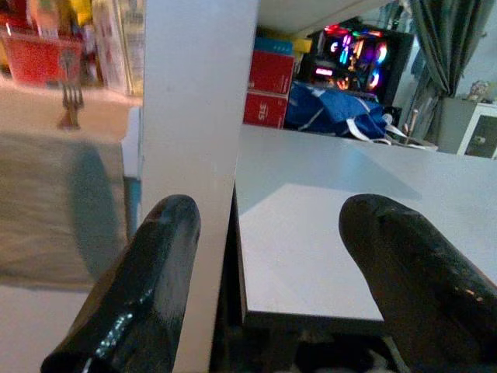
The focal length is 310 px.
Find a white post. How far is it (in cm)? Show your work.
Position in the image: (199, 93)
Opposite edges: (141, 183), (233, 187)
Size in the image = √((233 - 141)² + (187 - 183)²) = 92 px
Real size ≈ 8.6 cm
Depth = focal length · real size / size in the image = 310 · 8.6 / 92 = 29.0 cm
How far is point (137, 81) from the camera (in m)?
0.590
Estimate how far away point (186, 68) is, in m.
0.257
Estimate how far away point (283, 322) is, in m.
0.240
